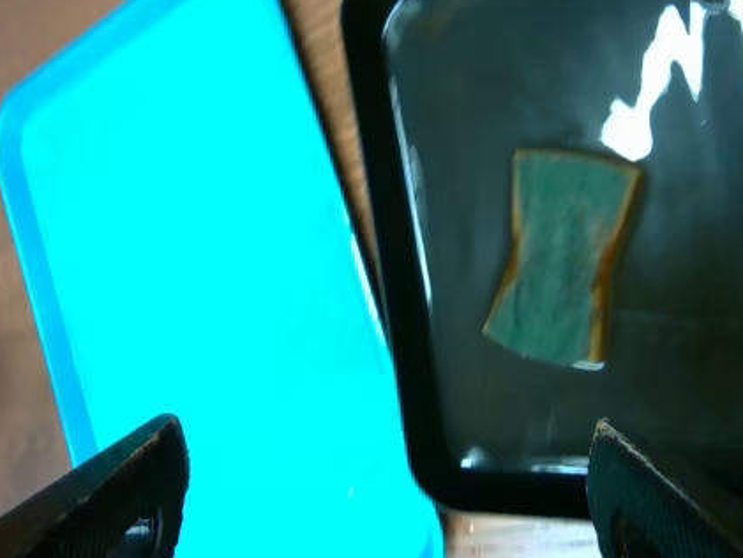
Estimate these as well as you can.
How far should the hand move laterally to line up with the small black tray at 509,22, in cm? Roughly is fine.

Right: 6 centimeters.

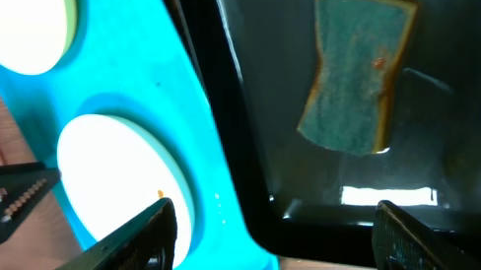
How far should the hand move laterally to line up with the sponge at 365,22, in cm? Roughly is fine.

Right: 5 centimeters.

